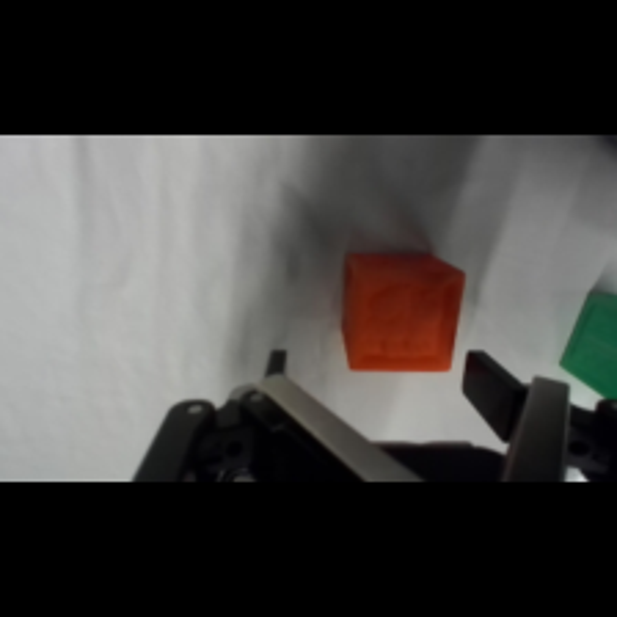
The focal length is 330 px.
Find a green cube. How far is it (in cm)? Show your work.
Pixel: (590, 356)
Endpoints: (589, 296), (589, 387)
Size in pixels = 387 - 296 = 91 px
Physical size ≈ 5.8 cm
Depth = focal length · physical size / size in pixels = 330 · 5.8 / 91 = 21.0 cm
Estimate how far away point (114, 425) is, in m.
0.26
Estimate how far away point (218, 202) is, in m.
0.20
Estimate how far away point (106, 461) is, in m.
0.27
